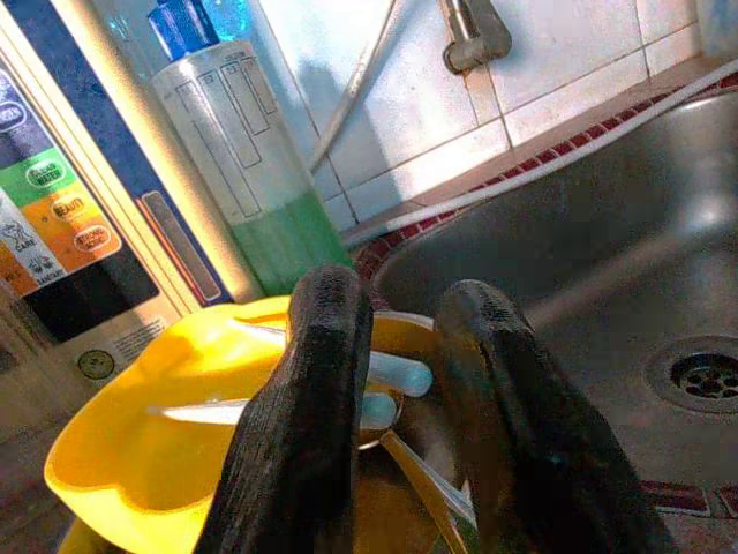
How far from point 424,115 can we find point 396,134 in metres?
0.035

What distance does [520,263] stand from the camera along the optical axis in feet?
1.443

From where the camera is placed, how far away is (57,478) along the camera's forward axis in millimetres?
147

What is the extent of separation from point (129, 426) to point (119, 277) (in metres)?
0.095

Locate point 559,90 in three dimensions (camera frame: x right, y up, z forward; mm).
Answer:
(203, 200, 505)

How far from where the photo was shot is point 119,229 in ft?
0.820

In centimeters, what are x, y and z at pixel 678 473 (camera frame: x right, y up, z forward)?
(20.0, -13.1, 30.3)

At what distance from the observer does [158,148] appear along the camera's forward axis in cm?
24.6

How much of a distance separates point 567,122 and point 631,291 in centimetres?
19.2

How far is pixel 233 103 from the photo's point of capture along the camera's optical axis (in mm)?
246

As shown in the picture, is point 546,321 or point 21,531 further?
point 546,321

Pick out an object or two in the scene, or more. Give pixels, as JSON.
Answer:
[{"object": "utensil", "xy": [392, 374]}]

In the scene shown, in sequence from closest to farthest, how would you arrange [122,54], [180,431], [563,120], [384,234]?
[180,431]
[122,54]
[384,234]
[563,120]

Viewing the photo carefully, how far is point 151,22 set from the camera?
244 millimetres

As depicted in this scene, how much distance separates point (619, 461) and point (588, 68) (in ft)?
1.819

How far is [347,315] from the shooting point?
0.263 ft

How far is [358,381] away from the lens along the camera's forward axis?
69 mm

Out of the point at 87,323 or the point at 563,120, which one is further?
the point at 563,120
